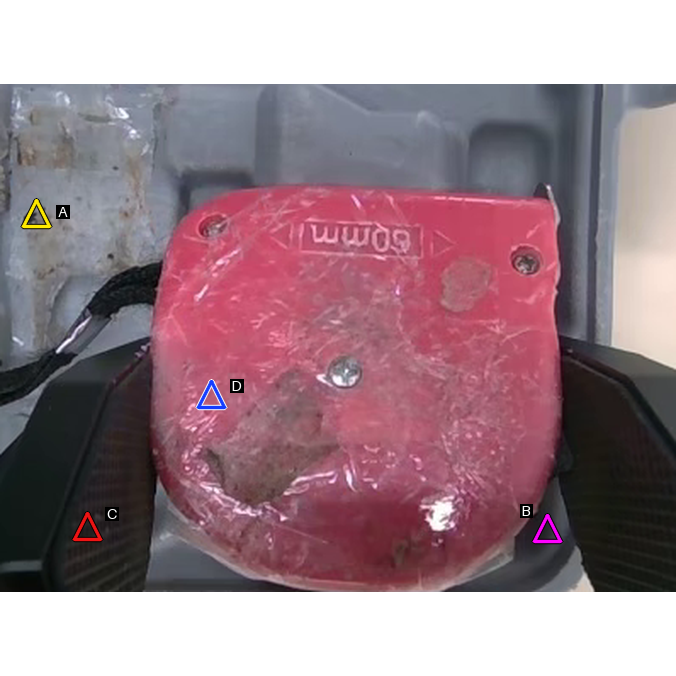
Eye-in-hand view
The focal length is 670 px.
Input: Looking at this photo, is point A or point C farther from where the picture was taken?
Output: Point A.
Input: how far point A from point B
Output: Approximately 102 millimeters.
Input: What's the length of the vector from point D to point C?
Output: Approximately 28 millimeters.
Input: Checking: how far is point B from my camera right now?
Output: Approximately 106 millimeters.
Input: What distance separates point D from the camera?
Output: Approximately 90 millimeters.
